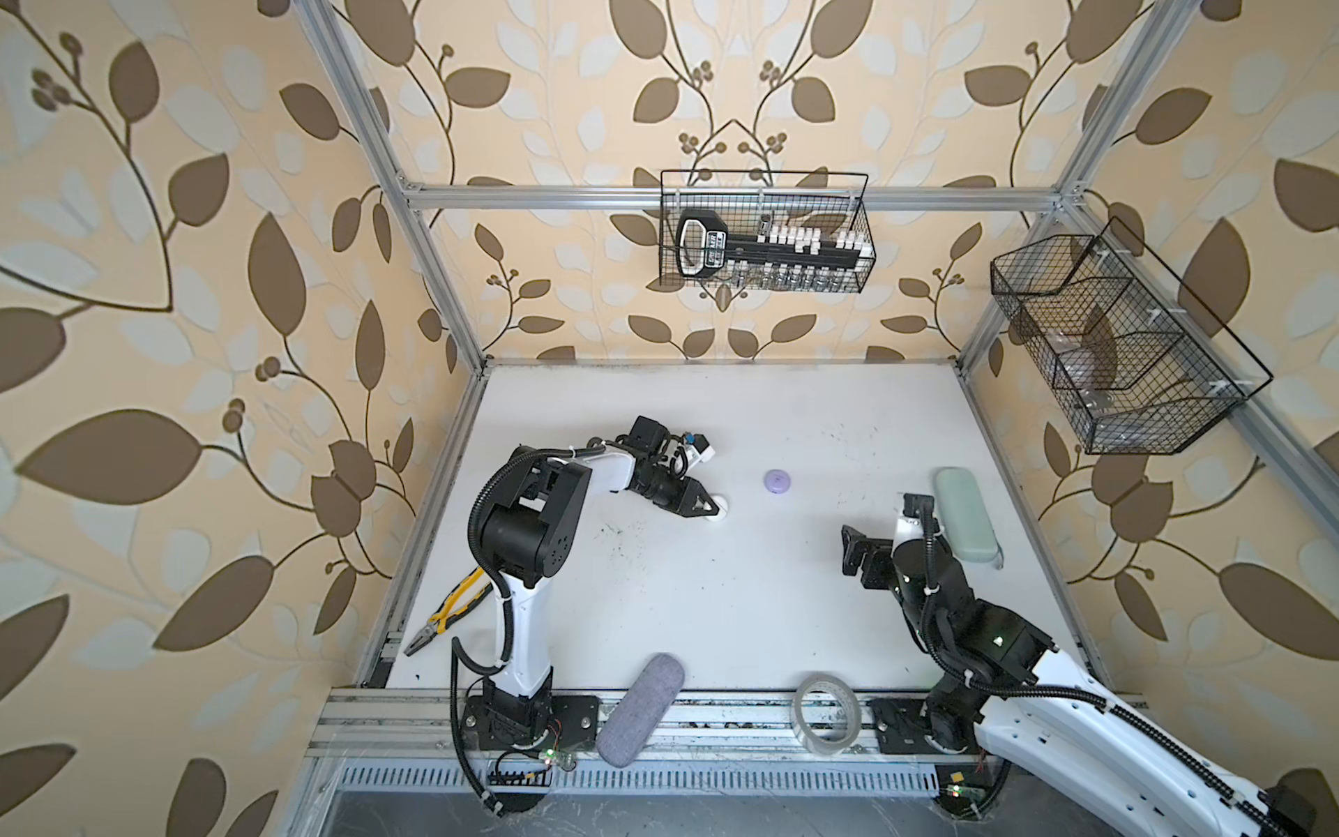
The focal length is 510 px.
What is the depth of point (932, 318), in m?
1.16
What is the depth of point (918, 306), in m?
1.13
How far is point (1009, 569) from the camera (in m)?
0.90
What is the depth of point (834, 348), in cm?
123.6
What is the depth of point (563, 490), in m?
0.56
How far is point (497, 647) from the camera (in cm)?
62.1
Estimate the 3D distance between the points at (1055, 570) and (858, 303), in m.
0.65
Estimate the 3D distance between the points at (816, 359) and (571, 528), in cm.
85.0
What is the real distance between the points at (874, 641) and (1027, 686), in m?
0.34
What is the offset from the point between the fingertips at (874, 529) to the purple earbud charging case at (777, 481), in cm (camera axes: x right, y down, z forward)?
-11.5, -4.6, 20.9
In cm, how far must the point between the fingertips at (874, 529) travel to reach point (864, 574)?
11.0
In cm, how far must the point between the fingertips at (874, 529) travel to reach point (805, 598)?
18.9
